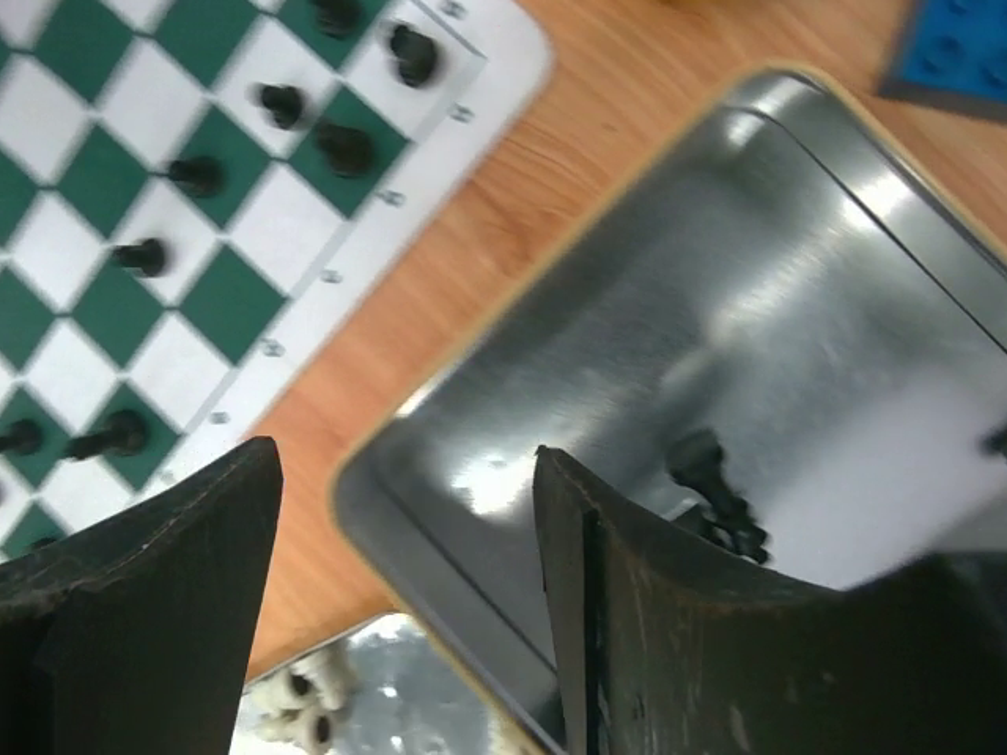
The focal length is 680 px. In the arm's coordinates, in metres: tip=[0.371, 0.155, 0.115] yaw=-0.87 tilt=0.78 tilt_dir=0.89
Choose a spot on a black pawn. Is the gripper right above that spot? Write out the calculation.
Black pawn: pixel (416, 54)
Spot straight below the gripper: (466, 391)
Offset right in the picture ≈ -0.014 m
Offset up in the picture ≈ 0.112 m
Picture right, in the arm's axes = (cos(yaw), sin(yaw)) = (cos(-0.87), sin(-0.87)) = (0.645, -0.764)
Picture up, in the arm's axes = (-sin(yaw), cos(yaw)) = (0.764, 0.645)
Move = offset right × picture right + offset up × picture up = -0.014 × (0.645, -0.764) + 0.112 × (0.764, 0.645) = (0.077, 0.083) m
Goal = tip + move = (0.371, 0.155) + (0.077, 0.083) = (0.448, 0.238) m
Length of the move = √(0.077² + 0.083²) = 0.113 m
Lined up (within 0.02 m)? 0.113 ≥ 0.02, so no
